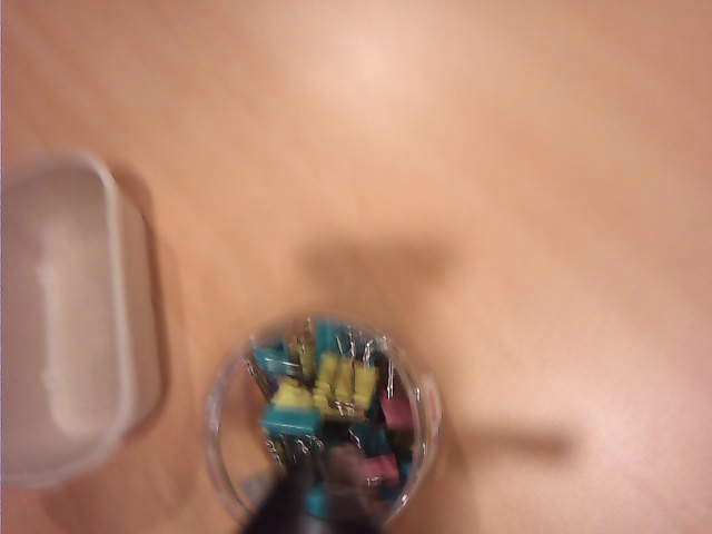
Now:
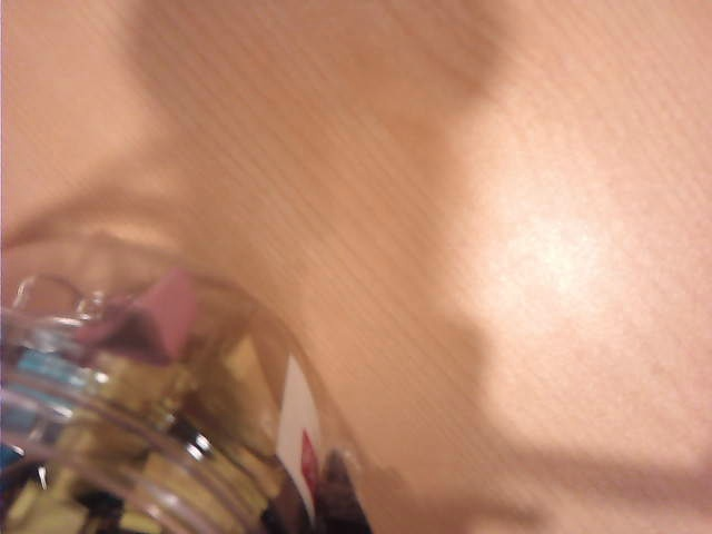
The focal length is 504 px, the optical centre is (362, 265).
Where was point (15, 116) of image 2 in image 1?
[266, 290]
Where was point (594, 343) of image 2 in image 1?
[518, 368]
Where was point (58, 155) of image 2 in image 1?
[284, 305]
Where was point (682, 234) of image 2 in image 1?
[543, 318]
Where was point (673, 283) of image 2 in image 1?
[544, 339]
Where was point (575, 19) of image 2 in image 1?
[488, 243]
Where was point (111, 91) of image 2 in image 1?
[310, 279]
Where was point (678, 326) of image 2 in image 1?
[550, 357]
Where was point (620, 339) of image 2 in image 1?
[528, 365]
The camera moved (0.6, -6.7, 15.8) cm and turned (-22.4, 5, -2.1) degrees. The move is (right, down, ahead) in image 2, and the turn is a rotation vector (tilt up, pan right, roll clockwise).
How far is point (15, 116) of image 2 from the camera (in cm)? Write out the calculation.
Same point in image 1: (266, 290)
Lens distortion: small
With the camera's turn undone = (266, 290) rotated by (22.4, -5, 2.1) degrees = (214, 79)
Disparity in x = 214 - 15 = 199 px
Pixels from centre = 214 - 362 = -148 px
Depth = (focal length × move right - pixels from centre × move ahead) / disparity = (504 × 0.6 - (-148) × 15.8) / 199 = (302.4 - (-2338.4)) / 199 = 2640.8 / 199 = 13.3 cm
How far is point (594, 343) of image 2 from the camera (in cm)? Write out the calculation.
Same point in image 1: (518, 368)
Lens distortion: small
With the camera's turn undone = (518, 368) rotated by (22.4, -5, 2.1) degrees = (470, 173)
Disparity in y = 173 - 343 = -170 px
Pixels from centre = 173 - 265 = -92 px
Depth = (focal length × move down - pixels from centre × move ahead) / disparity = (504 × (-6.7) - (-92) × 15.8) / (-170) = (-3376.8 - (-1453.6)) / (-170) = -1923.2 / (-170) = 11.3 cm
